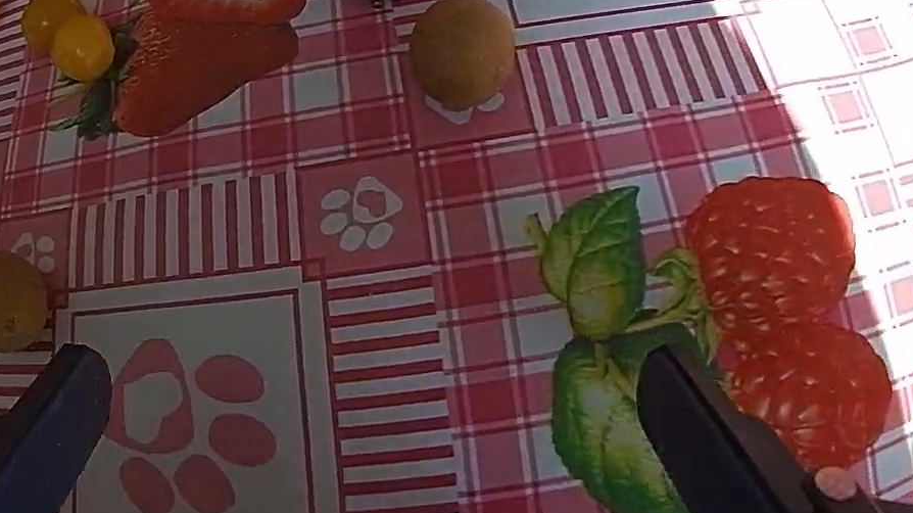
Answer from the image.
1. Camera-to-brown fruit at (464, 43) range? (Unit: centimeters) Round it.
14
